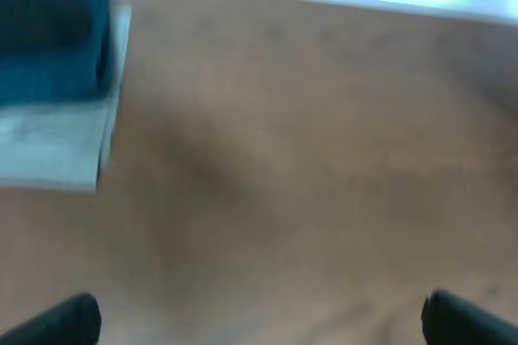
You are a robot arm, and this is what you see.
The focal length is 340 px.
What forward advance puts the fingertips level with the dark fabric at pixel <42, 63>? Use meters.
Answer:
Ignoring sideways offset, the dark fabric at pixel <42, 63> is ahead of the fingertips along the gripper's pointing direction by 0.314 meters.
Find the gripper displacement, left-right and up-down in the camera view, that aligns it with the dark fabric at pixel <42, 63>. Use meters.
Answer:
The end effector points straight at the dark fabric at pixel <42, 63> after shifting 0.238 meters to the left and 0.034 meters up.
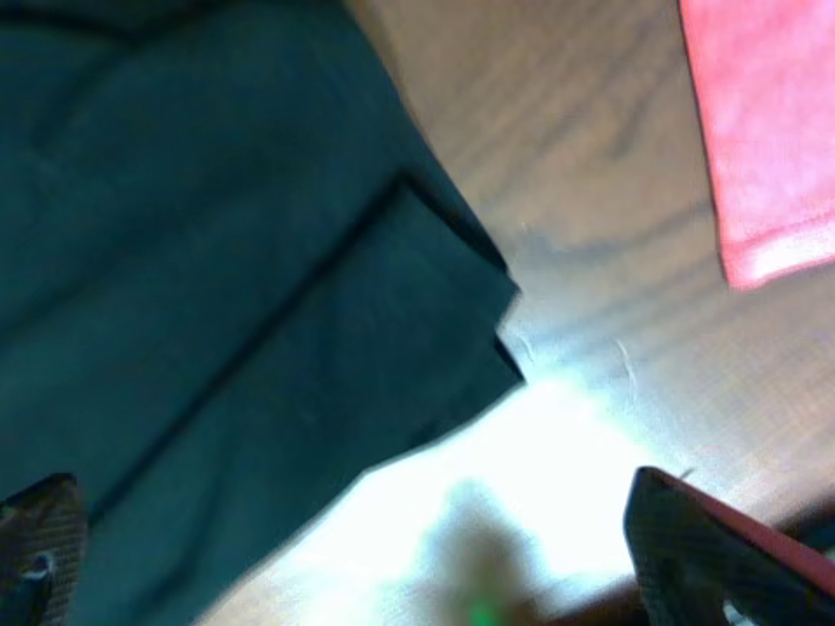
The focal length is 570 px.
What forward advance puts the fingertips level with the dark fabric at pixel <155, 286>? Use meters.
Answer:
Ignoring sideways offset, the dark fabric is ahead of the fingertips along the gripper's pointing direction by 0.163 meters.
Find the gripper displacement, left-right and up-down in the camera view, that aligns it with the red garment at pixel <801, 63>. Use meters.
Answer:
The end effector points straight at the red garment after shifting 0.173 meters to the right and 0.068 meters up.
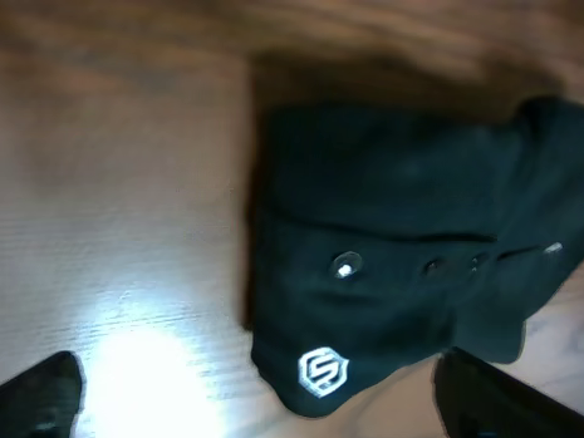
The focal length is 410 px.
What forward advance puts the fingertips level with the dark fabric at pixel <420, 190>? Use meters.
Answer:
Ignoring sideways offset, the dark fabric at pixel <420, 190> is ahead of the fingertips along the gripper's pointing direction by 0.111 meters.
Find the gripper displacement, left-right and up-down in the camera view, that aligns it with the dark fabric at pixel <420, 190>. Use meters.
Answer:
The end effector points straight at the dark fabric at pixel <420, 190> after shifting 0.077 meters to the right and 0.003 meters up.
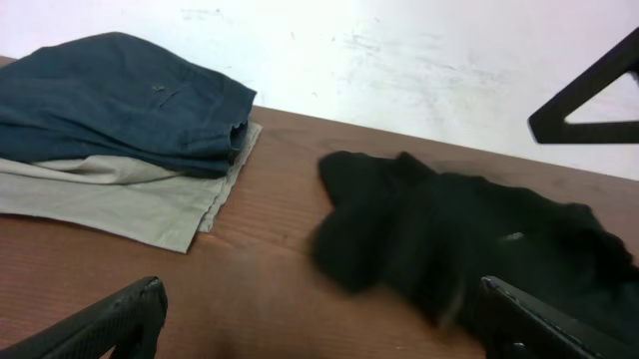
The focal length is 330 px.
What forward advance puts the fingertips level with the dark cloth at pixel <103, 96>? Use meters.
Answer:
Ignoring sideways offset, the dark cloth at pixel <103, 96> is ahead of the fingertips along the gripper's pointing direction by 0.263 meters.
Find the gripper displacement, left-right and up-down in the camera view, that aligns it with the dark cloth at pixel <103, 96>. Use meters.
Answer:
The end effector points straight at the dark cloth at pixel <103, 96> after shifting 0.225 meters to the left and 0.005 meters up.
